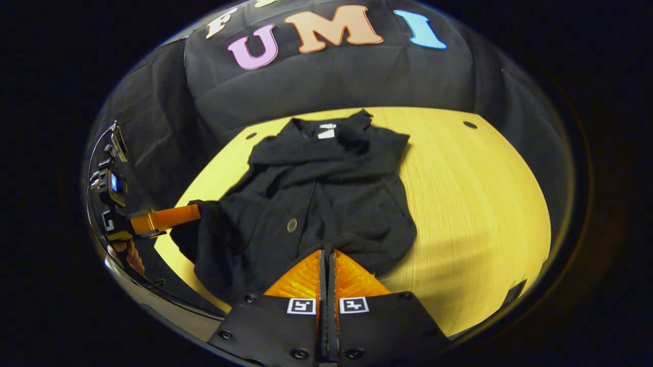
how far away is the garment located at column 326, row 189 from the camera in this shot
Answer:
About 299 millimeters from the camera.
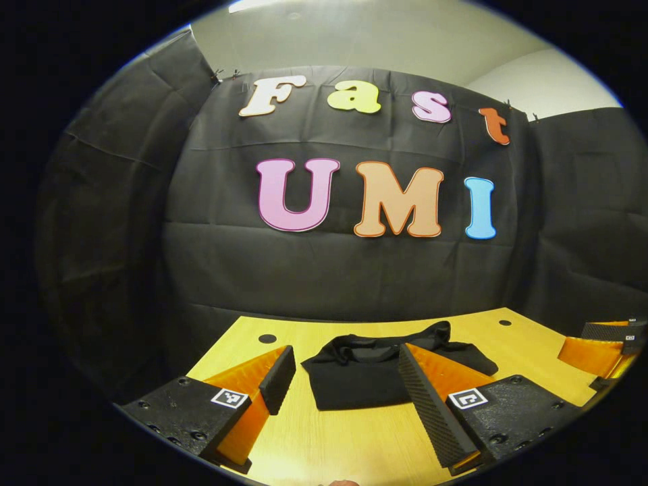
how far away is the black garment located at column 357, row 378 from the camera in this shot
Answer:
About 329 millimeters from the camera.
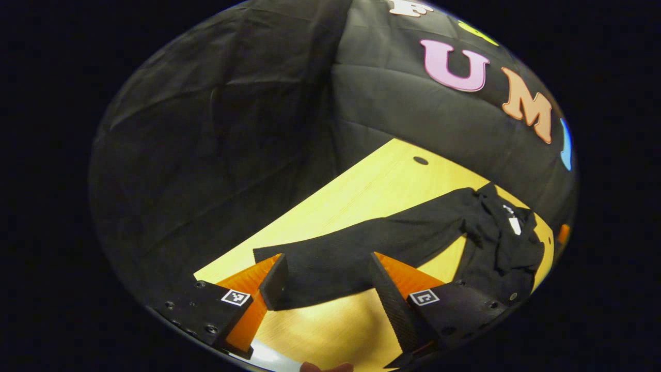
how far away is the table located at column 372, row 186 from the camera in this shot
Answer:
About 305 millimeters from the camera.
